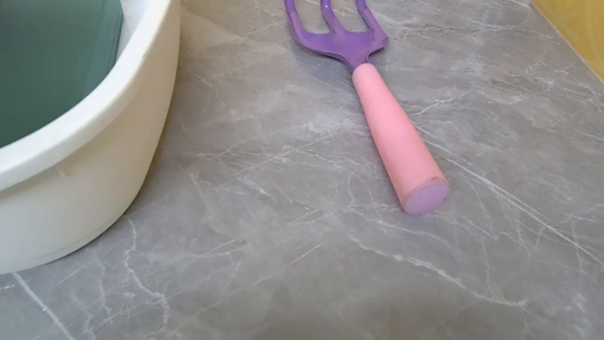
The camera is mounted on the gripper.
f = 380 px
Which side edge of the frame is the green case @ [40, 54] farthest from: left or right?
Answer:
Right.
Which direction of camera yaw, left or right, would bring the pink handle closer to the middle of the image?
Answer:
Right.
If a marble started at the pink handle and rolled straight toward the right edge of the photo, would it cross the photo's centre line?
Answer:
No.
